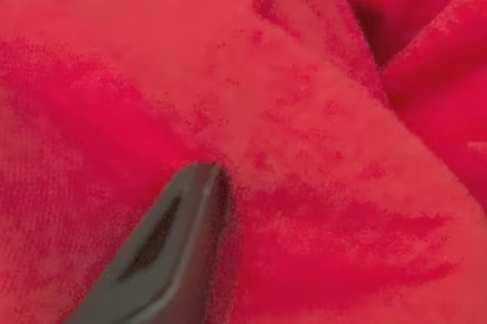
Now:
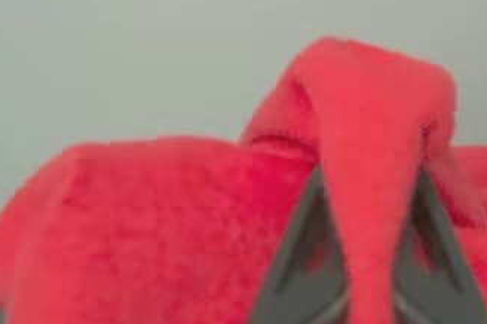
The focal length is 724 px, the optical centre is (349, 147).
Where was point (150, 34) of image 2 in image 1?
out of view
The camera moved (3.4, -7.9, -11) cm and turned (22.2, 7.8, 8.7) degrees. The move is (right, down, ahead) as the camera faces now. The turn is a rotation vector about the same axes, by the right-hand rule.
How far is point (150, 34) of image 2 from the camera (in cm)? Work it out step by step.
Same point in image 1: out of view, so can't triangulate
Estimated depth ≈ 53.6 cm
